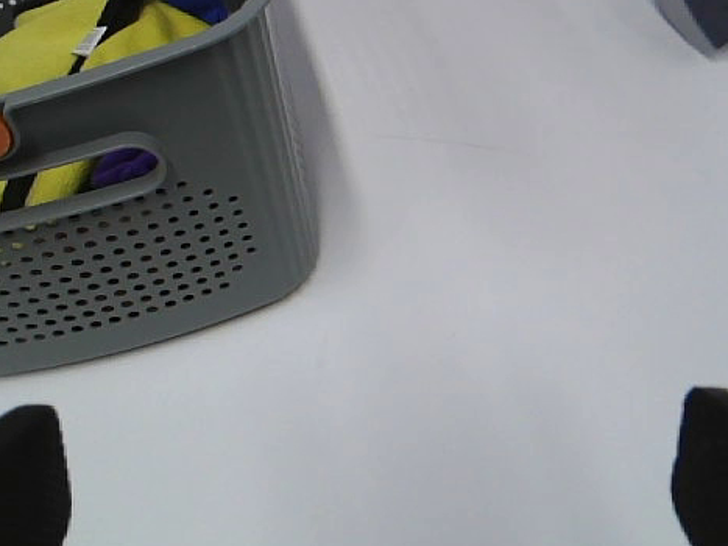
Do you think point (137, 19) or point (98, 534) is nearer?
point (98, 534)

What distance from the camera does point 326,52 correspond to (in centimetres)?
59.3

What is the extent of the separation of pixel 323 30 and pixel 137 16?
17.5cm

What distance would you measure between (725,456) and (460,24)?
0.540m

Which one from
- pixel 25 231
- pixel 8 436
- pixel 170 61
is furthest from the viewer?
pixel 25 231

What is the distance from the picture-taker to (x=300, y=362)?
0.423m

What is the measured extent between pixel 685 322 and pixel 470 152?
0.176 m

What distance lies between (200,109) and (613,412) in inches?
9.55

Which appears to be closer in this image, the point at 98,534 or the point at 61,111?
the point at 61,111

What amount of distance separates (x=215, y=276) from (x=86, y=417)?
10.4cm

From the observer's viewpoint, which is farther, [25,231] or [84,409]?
[84,409]

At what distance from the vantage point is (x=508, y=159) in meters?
0.499

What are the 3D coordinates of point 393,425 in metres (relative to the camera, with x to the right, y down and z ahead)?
(0.015, 0.077, 0.393)

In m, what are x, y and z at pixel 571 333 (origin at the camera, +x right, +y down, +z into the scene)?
(0.111, 0.032, 0.413)

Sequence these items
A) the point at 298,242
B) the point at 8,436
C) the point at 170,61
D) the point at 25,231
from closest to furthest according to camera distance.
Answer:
the point at 8,436
the point at 170,61
the point at 25,231
the point at 298,242

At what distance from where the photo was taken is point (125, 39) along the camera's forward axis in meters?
0.458

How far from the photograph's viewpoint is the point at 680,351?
15.72 inches

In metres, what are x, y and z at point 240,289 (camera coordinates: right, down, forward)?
(-0.067, 0.009, 0.421)

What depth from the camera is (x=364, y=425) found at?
0.395m

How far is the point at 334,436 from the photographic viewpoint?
0.394 meters

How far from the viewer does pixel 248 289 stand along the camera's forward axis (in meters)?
0.424

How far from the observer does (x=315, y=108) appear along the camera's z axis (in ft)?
1.817

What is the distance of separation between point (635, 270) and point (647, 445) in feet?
0.347
